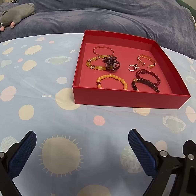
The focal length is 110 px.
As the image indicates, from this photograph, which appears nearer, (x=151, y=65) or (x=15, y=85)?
(x=15, y=85)

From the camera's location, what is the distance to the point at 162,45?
76.6 centimetres

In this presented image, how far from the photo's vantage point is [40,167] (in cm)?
13.1

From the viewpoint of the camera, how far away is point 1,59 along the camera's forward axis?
278mm

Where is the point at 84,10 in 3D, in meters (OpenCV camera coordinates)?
(-0.097, -0.823, 0.823)

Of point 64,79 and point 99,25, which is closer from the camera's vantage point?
point 64,79

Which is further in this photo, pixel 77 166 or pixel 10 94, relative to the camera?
pixel 10 94

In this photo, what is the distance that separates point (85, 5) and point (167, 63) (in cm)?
107.2

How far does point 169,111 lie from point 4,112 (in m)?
0.355

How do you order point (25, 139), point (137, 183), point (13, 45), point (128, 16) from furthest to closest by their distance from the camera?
point (128, 16), point (13, 45), point (137, 183), point (25, 139)

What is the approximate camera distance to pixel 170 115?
0.691 feet

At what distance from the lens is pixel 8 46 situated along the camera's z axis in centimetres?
34.0

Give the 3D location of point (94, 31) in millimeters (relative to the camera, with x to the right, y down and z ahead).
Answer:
(-3, -206, 311)

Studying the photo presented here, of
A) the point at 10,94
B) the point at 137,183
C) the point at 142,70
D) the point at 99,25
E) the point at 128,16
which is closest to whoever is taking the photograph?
the point at 137,183

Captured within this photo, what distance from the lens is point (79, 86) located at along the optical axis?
6.57 inches

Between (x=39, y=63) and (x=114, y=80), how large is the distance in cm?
20.5

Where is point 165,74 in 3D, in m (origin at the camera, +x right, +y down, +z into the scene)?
(0.197, -0.064, 0.279)

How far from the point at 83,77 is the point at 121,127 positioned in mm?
133

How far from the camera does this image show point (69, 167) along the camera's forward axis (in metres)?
0.141

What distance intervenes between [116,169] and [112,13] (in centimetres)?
105.5

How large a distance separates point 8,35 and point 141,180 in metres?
1.193

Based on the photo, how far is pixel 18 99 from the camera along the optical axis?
195 mm

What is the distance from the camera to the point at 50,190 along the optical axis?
0.372 ft
